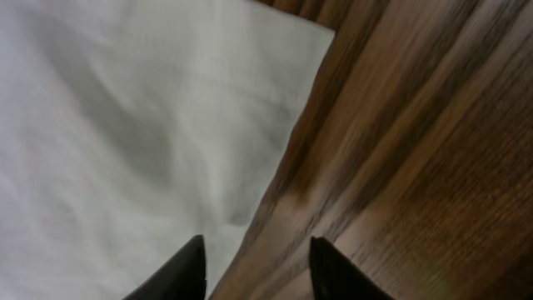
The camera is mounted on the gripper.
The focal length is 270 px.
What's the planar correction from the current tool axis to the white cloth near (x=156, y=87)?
3.8 cm left; 5.2 cm up

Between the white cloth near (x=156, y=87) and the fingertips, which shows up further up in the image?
the white cloth near (x=156, y=87)

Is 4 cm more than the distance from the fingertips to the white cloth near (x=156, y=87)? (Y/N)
N

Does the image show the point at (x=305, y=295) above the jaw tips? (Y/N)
N

